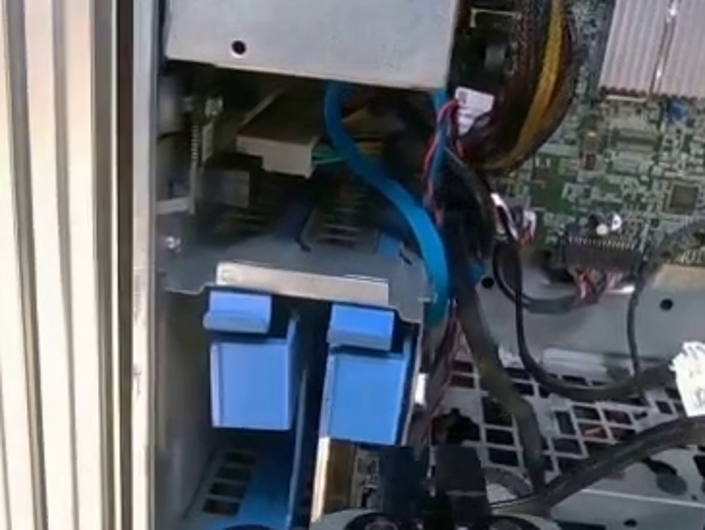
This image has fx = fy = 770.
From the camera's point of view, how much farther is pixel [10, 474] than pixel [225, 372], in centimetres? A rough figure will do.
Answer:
22
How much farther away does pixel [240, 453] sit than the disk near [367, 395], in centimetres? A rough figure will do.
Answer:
11
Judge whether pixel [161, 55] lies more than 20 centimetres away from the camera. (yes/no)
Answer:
No.
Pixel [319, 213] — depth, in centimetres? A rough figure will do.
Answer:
24
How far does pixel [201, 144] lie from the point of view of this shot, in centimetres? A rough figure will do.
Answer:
20
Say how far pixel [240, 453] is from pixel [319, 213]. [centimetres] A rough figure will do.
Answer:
12
